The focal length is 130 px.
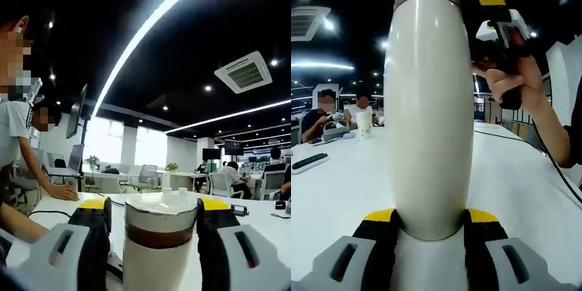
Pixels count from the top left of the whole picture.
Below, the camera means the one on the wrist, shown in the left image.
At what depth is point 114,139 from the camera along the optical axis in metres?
4.86

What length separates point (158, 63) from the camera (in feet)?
7.24

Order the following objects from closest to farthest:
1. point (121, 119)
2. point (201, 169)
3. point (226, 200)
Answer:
point (226, 200) → point (201, 169) → point (121, 119)

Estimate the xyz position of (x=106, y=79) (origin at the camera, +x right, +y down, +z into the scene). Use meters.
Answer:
(-0.970, -1.610, 2.727)

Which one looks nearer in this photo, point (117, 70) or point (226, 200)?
point (226, 200)

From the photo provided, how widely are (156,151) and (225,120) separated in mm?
3163

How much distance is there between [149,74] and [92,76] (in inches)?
54.37

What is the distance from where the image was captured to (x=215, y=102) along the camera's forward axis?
319.3 cm

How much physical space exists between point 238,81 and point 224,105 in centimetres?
154.9

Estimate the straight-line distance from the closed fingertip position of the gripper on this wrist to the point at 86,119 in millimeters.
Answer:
1111

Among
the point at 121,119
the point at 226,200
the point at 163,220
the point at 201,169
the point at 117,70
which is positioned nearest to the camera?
the point at 163,220

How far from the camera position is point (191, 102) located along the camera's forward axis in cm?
345.1

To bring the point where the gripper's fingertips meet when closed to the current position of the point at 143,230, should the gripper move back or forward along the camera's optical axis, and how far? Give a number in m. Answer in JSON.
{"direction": "back", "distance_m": 0.050}

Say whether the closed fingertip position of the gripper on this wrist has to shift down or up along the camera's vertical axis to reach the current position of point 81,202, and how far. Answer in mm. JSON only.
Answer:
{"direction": "down", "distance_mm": 263}

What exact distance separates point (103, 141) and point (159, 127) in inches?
96.56

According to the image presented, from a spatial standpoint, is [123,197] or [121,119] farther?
[121,119]

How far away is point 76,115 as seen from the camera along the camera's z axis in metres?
0.81

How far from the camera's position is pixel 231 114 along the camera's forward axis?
3238 mm

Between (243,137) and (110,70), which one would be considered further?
(243,137)

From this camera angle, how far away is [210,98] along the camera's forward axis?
306.2 centimetres

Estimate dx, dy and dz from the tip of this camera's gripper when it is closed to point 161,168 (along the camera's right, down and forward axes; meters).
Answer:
(0.670, 0.926, 5.297)

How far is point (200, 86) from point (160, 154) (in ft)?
11.50

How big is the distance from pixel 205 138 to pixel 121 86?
164.39 inches

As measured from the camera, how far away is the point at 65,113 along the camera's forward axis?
154.11 inches

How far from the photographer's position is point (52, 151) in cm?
345.0

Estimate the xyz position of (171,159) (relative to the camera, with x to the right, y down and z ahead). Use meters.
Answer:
(1.127, 0.627, 5.526)

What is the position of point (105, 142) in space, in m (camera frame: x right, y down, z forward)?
(-1.492, -0.122, 4.662)
